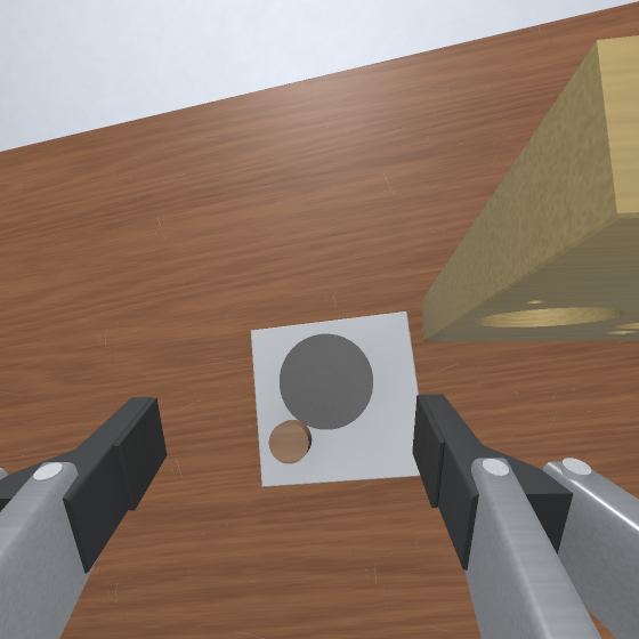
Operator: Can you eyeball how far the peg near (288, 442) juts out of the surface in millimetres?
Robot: 11 millimeters
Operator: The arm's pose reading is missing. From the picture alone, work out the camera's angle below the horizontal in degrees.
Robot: 78°
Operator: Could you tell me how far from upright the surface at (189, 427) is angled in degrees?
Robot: 90°
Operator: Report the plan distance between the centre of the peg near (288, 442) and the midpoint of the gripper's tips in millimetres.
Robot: 29 millimeters
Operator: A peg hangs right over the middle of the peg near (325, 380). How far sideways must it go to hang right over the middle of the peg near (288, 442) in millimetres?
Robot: 42 millimeters
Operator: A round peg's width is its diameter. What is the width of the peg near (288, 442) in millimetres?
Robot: 21 millimeters
